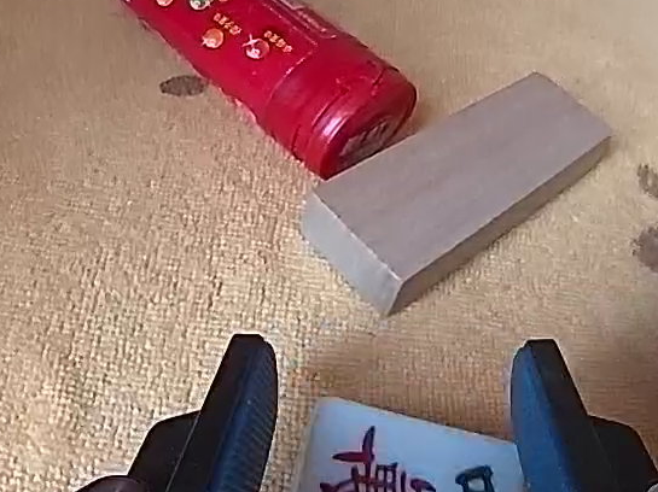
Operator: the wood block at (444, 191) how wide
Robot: Roughly 32 millimeters.
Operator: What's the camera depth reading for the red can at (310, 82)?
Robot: It's roughly 167 millimeters from the lens.
